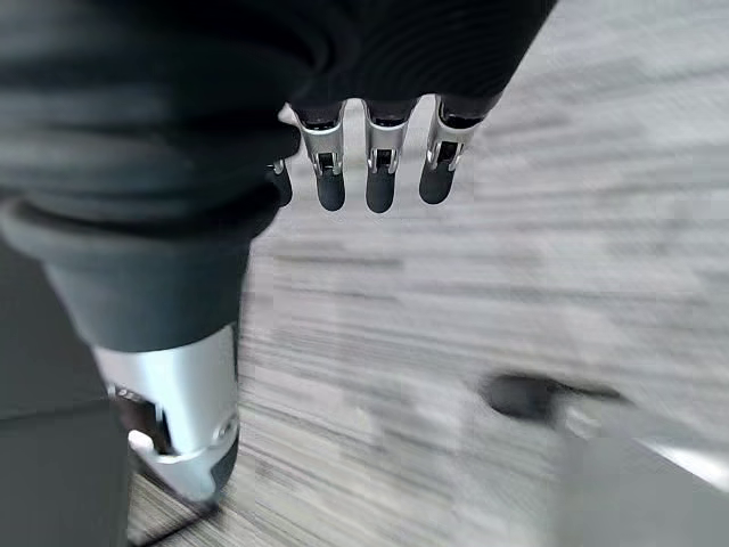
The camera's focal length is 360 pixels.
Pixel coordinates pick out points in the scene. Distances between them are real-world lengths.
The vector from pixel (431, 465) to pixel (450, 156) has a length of 59.1 centimeters.
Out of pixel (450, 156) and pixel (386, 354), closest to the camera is pixel (450, 156).
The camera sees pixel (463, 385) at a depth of 59.5 centimeters.
